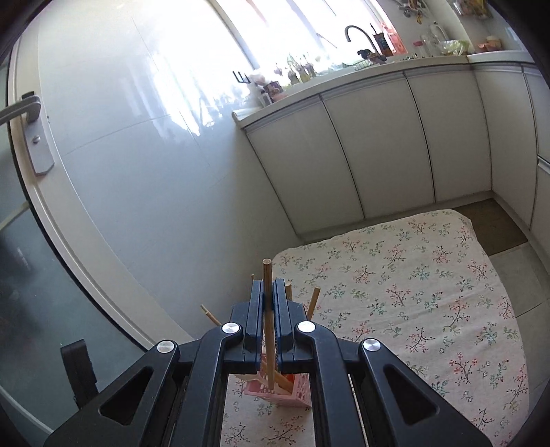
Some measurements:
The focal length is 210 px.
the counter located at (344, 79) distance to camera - 66 centimetres
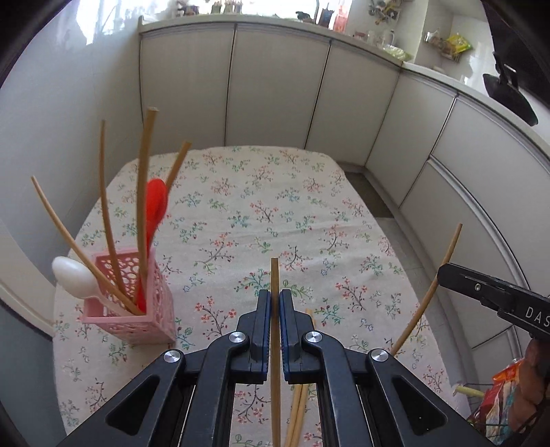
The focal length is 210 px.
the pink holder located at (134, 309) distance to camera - 18 centimetres
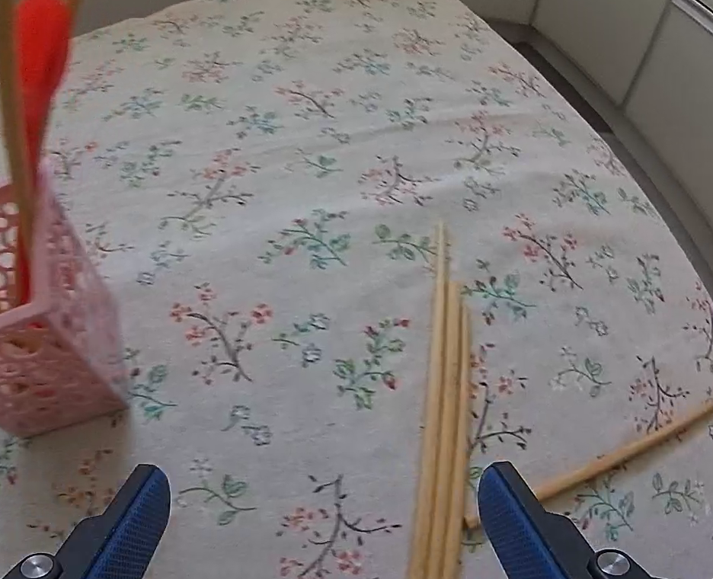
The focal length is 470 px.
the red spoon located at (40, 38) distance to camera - 12 centimetres
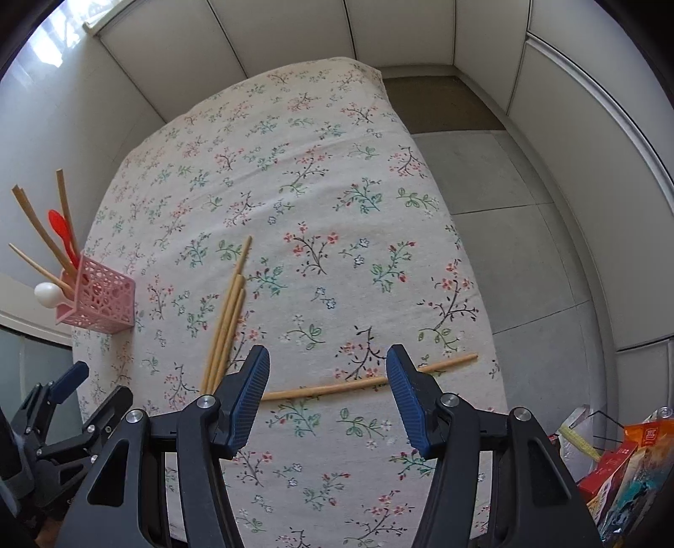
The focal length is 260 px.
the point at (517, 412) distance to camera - 6 centimetres
